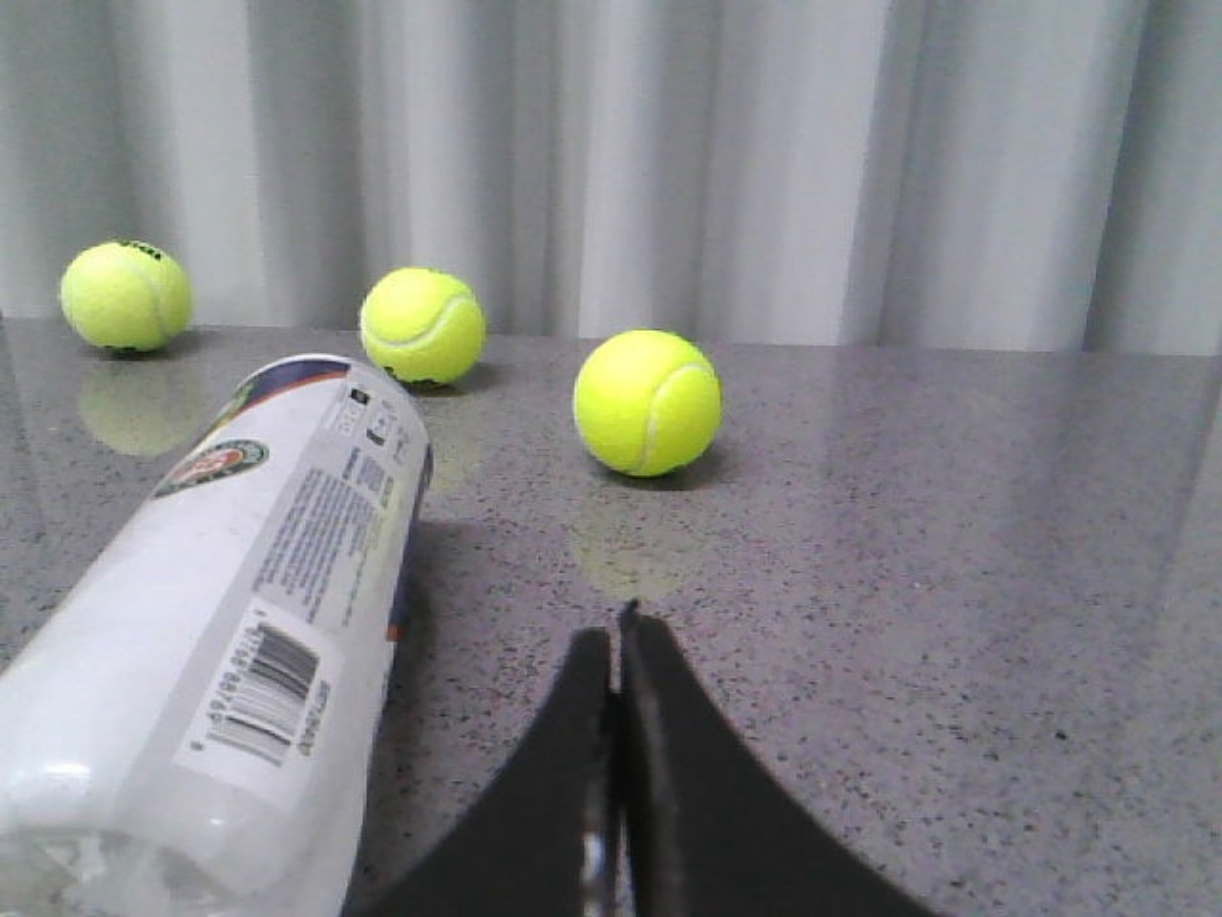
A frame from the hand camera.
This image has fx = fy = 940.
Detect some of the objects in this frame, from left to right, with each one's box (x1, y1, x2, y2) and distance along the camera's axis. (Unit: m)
- white bottle: [0, 355, 430, 917]; 0.162 m
- yellow tennis ball: [59, 241, 191, 352]; 0.532 m
- yellow tennis ball: [361, 267, 487, 384]; 0.510 m
- yellow tennis ball: [573, 331, 722, 478]; 0.400 m

